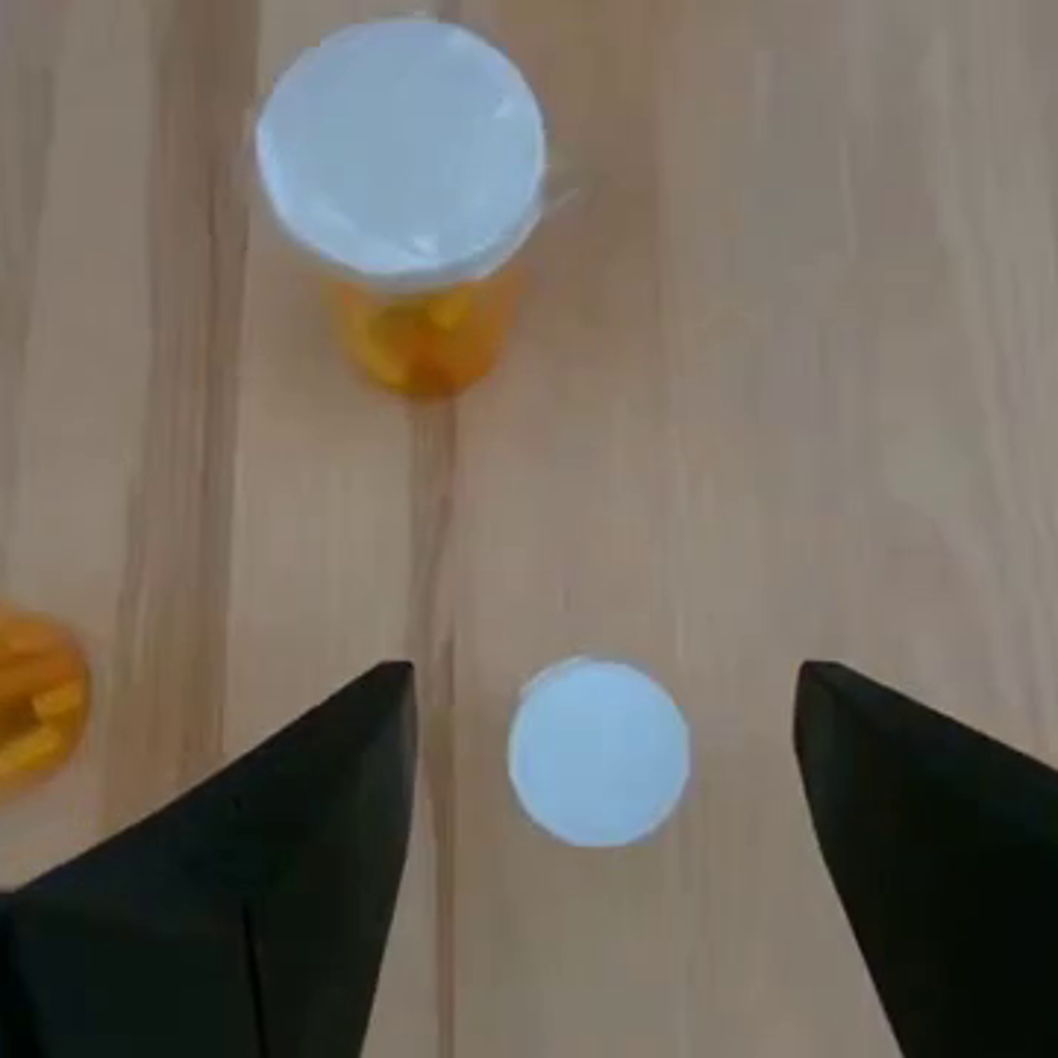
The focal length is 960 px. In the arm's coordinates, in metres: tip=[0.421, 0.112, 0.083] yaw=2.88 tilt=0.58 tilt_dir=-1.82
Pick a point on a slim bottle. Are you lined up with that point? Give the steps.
Slim bottle: pixel (601, 753)
Where the gripper would land: (588, 705)
Error right in the image ~ 0.002 m
Error up in the image ~ -0.007 m
Image right, in the arm's axes = (cos(yaw), sin(yaw)) = (cos(2.88), sin(2.88)) = (-0.966, 0.259)
Image up, in the arm's axes = (-sin(yaw), cos(yaw)) = (-0.259, -0.966)
Move = error right * image right + error up * image up = 0.002 * (-0.966, 0.259) + (-0.007) * (-0.259, -0.966) = (0.000, 0.007) m
Goal = tip + move = (0.421, 0.112) + (0.000, 0.007) = (0.421, 0.119) m
Length of the move = sqrt(0.000**2 + 0.007**2) = 0.007 m
Lined up (within 0.02 m)? 0.007 < 0.02, so yes
